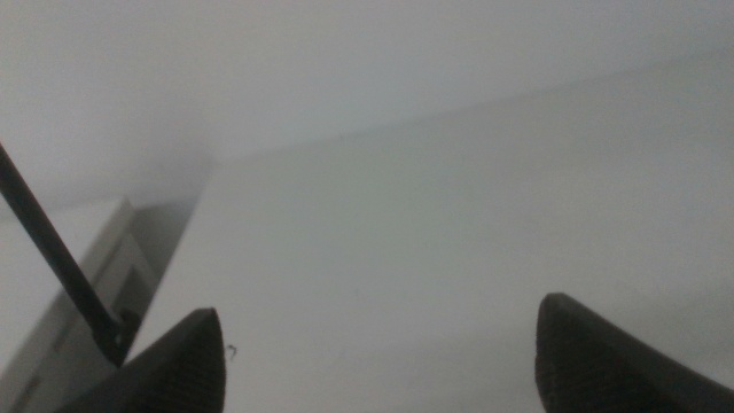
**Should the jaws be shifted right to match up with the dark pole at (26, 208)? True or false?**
false

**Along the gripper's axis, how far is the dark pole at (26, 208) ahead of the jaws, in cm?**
26.3

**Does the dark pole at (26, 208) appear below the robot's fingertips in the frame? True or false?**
false

